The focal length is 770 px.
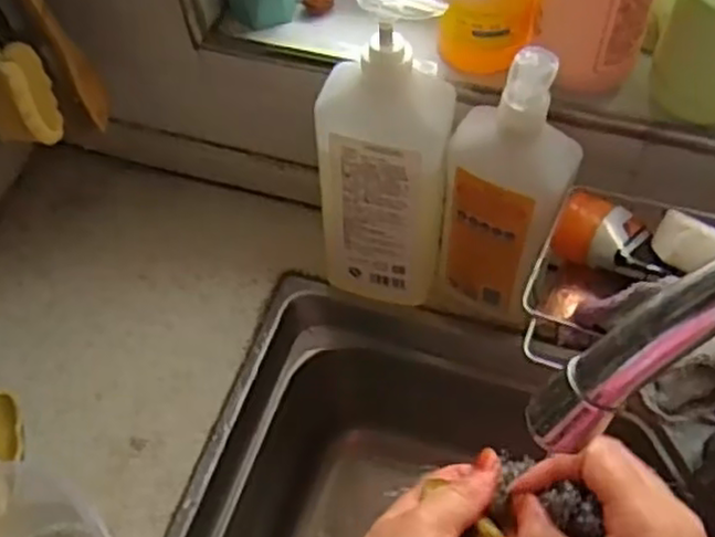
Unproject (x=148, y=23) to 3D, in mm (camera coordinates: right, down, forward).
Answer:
(-175, -205, 647)

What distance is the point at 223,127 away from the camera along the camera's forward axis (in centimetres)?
71.3

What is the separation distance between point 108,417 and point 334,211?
25.5 centimetres

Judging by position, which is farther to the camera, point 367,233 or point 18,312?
point 18,312

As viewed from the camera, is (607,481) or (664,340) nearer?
(664,340)

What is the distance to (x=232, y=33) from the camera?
643 millimetres

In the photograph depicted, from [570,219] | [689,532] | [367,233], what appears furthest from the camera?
[367,233]

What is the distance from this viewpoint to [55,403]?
0.655 metres

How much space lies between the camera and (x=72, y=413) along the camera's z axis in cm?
64.8

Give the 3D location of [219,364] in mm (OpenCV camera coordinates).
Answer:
(-119, 82, 664)

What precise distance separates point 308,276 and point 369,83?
245 mm

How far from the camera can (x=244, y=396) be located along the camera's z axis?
653mm

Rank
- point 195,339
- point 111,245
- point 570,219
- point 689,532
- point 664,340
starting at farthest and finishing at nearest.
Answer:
point 111,245 → point 195,339 → point 570,219 → point 689,532 → point 664,340

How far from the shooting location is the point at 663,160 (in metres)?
0.585

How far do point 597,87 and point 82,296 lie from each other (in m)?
0.488

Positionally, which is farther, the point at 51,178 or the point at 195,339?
the point at 51,178

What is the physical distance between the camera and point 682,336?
0.297 m

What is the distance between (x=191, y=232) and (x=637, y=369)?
0.526m

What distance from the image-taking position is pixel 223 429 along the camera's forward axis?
638 millimetres

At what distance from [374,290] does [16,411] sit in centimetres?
31.5

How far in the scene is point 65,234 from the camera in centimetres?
75.9

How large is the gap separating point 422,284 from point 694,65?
28.2 centimetres

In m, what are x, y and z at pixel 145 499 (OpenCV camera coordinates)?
(-0.168, 0.183, 0.611)
